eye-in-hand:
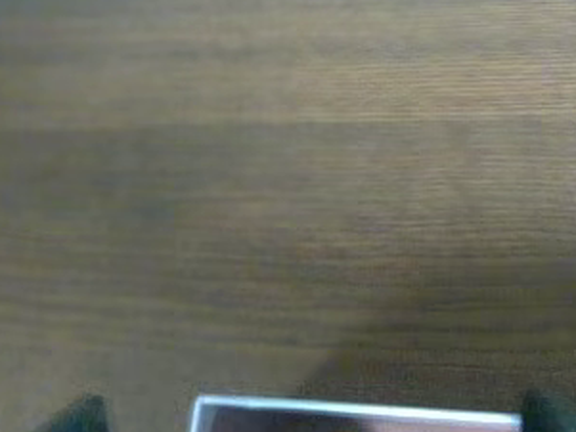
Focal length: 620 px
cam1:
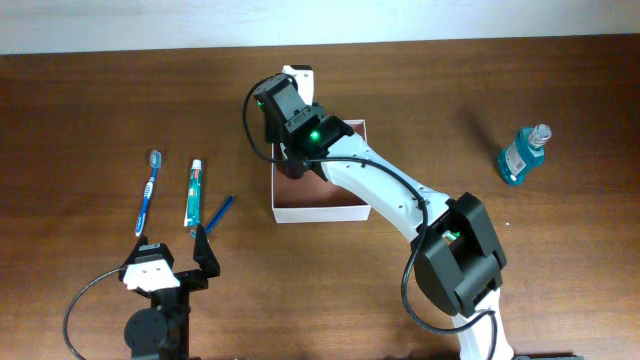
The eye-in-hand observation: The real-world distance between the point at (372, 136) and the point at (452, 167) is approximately 3.7 cm.
